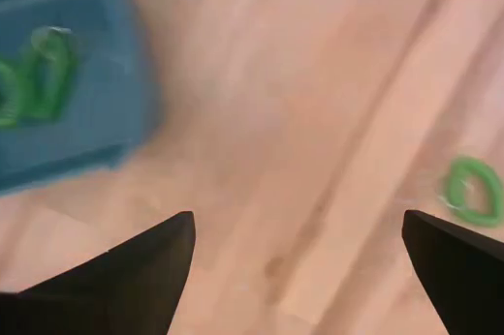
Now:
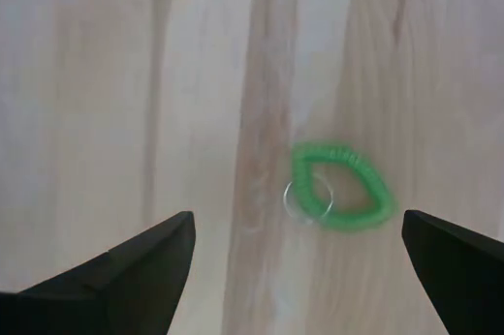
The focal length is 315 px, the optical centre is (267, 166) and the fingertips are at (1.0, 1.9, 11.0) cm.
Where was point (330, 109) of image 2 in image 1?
[488, 144]
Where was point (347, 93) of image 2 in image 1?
[503, 137]
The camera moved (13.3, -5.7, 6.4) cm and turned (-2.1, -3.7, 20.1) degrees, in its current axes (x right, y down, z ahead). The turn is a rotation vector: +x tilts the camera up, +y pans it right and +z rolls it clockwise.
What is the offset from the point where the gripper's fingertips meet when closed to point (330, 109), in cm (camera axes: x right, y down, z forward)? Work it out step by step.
Same point in image 1: (488, 144)
Lens distortion: small
With the camera's turn undone = (488, 144) rotated by (2.1, 3.7, -20.1) degrees = (497, 49)
Disparity in x = 497 - 330 = 167 px
Pixels from centre = 497 - 267 = 230 px
Depth = (focal length · move right - pixels from centre · move ahead) / disparity = (315 · 13.3 - 230 · 6.4) / 167 = (4189.5 - 1472) / 167 = 2717.5 / 167 = 16.3 cm
Right of the camera = (x - centre x) · depth / focal length = (330 - 267) · 16.3 / 315 = 3.3 cm
Down from the camera = (y - centre y) · depth / focal length = (109 - 166) · 16.3 / 315 = -2.9 cm
From the fingertips = (right, down, depth) - fingertips = (3.3, -2.9, 16.3) - (1.0, 1.9, 11.0) = (2.3, -4.8, 5.3) cm
Between the fingers? no
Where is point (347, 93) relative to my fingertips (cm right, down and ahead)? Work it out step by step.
Same point in image 1: (503, 137)
Lens distortion: small
With the camera's turn undone = (503, 137) rotated by (2.1, 3.7, -20.1) degrees = (510, 36)
Disparity in x = 510 - 347 = 163 px
Pixels from centre = 510 - 267 = 243 px
Depth = (focal length · move right - pixels from centre · move ahead) / disparity = (315 · 13.3 - 243 · 6.4) / 163 = (4189.5 - 1555.2) / 163 = 2634.3 / 163 = 16.2 cm
Right of the camera = (x - centre x) · depth / focal length = (347 - 267) · 16.2 / 315 = 4.1 cm
Down from the camera = (y - centre y) · depth / focal length = (93 - 166) · 16.2 / 315 = -3.8 cm
From the fingertips = (right, down, depth) - fingertips = (4.1, -3.8, 16.2) - (1.0, 1.9, 11.0) = (3.1, -5.7, 5.2) cm
Between the fingers? no
